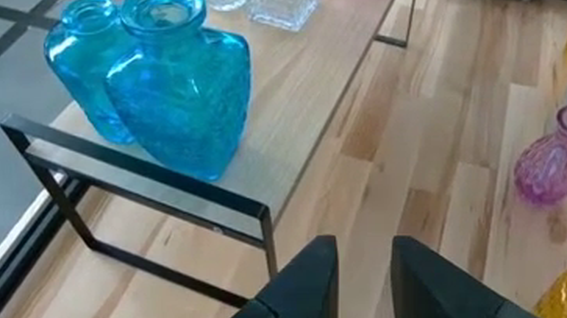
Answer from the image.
1. Which side of the jaws is the slim pink vase located at (549, 164) on in the picture, left or right?
1: left
2: right
2
2. Would a person carrying the slim pink vase located at (549, 164) over to the big teal vase located at (181, 78) have to move it toward the right or the left side of the photo?
1: left
2: right
1
3. Depth from the camera, the big teal vase located at (181, 78) as reference: is the slim pink vase located at (549, 164) closer or farther?
1: closer
2: farther
2
4. Down or up in the picture: which way must the big teal vase located at (181, 78) go to end up at the slim pink vase located at (549, 164)?
1: up
2: down
2
